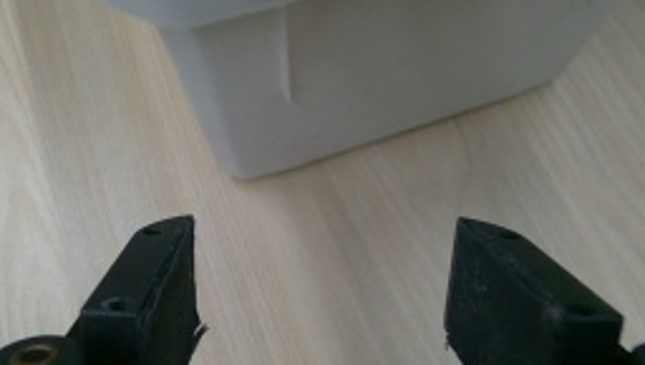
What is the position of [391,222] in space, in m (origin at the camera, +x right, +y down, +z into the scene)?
(0.028, 0.017, 0.229)

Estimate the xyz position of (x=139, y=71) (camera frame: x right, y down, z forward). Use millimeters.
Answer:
(-86, -52, 254)

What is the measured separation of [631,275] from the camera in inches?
8.81

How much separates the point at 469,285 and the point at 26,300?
188 mm

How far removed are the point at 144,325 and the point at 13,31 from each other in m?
0.252

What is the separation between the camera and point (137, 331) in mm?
67

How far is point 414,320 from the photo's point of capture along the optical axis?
21.3 centimetres

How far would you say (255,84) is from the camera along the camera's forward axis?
0.533ft

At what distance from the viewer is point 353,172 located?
9.34 inches

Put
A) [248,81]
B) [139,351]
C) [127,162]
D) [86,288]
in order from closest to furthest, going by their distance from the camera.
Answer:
[139,351] < [248,81] < [86,288] < [127,162]

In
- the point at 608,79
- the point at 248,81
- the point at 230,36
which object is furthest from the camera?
the point at 608,79

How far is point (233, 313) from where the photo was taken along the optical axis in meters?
0.212

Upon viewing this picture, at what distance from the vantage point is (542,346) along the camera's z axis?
0.074m

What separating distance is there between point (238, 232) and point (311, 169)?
0.042m

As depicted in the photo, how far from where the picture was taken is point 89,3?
0.884 ft

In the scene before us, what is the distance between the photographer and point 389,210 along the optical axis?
0.231m

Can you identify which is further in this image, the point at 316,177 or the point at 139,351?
the point at 316,177

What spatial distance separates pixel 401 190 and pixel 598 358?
16.4 centimetres

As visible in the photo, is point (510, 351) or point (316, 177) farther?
point (316, 177)

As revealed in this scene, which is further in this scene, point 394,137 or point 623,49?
point 623,49

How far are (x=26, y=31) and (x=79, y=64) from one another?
0.119 feet

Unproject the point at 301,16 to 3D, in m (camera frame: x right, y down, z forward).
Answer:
(-0.006, -0.041, 0.139)

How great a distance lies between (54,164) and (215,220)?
78mm
